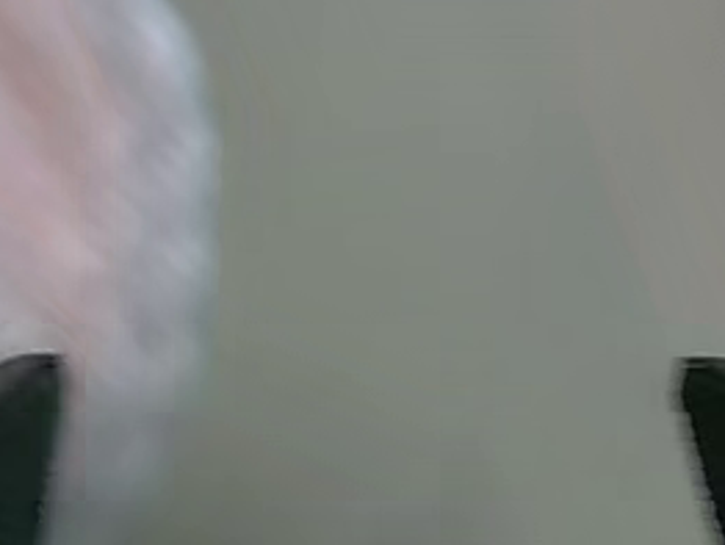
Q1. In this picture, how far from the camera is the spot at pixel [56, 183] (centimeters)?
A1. Approximately 11.2 cm.

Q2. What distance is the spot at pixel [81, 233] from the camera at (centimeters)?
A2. Approximately 11.3 cm.

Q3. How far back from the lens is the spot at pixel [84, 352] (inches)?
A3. Approximately 4.3 in.

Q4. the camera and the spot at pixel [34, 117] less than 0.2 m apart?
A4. Yes.

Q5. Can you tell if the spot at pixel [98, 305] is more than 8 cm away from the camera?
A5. Yes.

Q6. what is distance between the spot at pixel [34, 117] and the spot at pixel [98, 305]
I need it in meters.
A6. Approximately 0.021 m.

